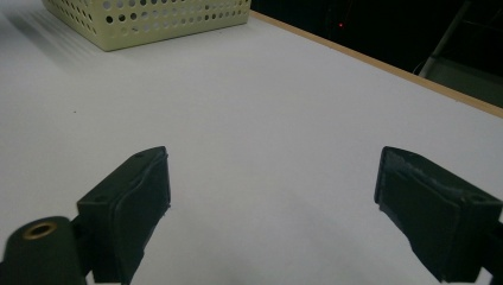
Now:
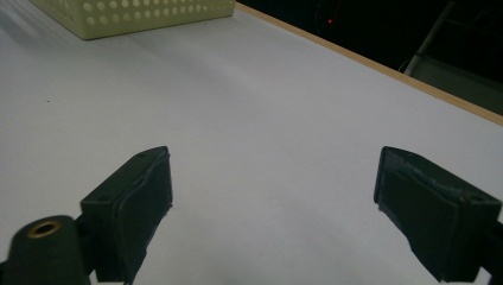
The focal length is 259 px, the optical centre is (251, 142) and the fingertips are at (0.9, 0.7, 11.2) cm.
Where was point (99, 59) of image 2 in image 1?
[120, 69]
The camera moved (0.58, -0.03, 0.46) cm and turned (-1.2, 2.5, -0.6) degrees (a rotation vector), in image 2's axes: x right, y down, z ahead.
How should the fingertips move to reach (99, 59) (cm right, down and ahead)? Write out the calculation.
In image 1: (120, 69)
Lens distortion: small
Without the rotation = (120, 69) rotated by (1.2, -2.5, 0.6) degrees = (105, 60)
Parallax in x = 105 - 99 = 6 px, too small to triangulate
Depth by eye ≈ 28.3 cm
Right of the camera ≈ -16.8 cm
Down from the camera ≈ -9.1 cm
Offset = (right, down, depth) - fingertips = (-16.8, -9.1, 28.3) - (0.9, 0.7, 11.2) = (-17.7, -9.8, 17.1) cm
Between the fingers? no
